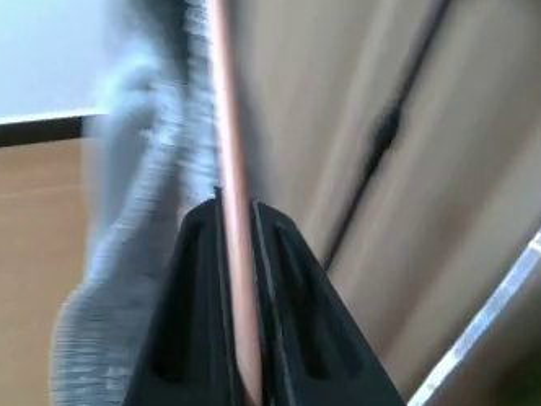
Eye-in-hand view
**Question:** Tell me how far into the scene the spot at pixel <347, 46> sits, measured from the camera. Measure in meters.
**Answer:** 0.931 m

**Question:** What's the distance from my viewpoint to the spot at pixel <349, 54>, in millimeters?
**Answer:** 936 mm

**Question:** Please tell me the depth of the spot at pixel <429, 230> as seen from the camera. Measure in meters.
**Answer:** 0.838 m

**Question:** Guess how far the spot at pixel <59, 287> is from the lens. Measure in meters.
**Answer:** 1.470 m

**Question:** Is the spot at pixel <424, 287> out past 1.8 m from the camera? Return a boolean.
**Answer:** False

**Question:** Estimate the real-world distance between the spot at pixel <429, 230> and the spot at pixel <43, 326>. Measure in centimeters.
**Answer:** 105.1 cm

